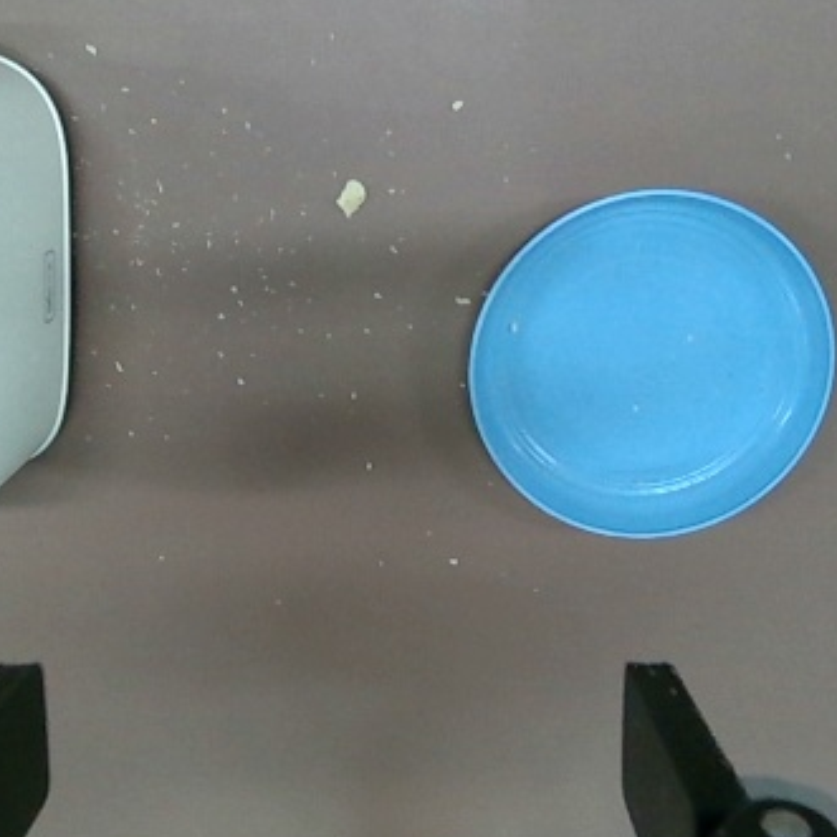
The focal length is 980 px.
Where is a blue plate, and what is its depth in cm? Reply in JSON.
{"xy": [653, 352], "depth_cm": 54.7}
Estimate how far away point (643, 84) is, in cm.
51.6
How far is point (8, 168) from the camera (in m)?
0.454
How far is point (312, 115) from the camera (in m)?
0.524
